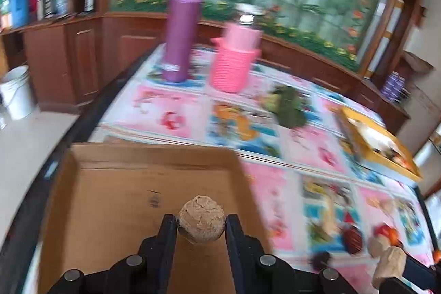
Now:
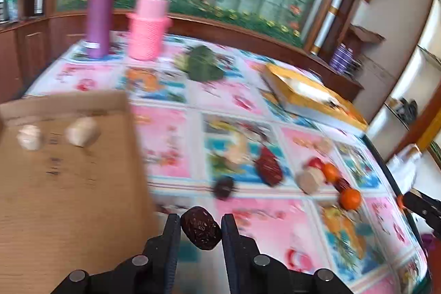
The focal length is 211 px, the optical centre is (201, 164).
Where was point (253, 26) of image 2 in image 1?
[313, 46]
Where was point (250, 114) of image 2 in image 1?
[334, 171]
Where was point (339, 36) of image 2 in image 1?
[392, 62]
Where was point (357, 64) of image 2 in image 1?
[407, 93]
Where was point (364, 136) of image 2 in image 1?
[416, 187]
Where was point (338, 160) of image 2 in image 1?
[397, 219]
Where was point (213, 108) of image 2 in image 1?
[306, 165]
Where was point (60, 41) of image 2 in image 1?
[113, 42]
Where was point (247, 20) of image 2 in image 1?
[307, 39]
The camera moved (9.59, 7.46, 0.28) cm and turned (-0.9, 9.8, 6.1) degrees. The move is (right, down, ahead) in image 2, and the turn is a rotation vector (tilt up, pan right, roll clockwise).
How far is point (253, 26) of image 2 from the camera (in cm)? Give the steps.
Same point in image 1: (313, 46)
Lens distortion: too large to triangulate
Depth by eye ~ 116.5 cm
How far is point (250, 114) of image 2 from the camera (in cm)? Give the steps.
Same point in image 1: (334, 171)
Lens distortion: too large to triangulate
Depth by eye ~ 36.1 cm
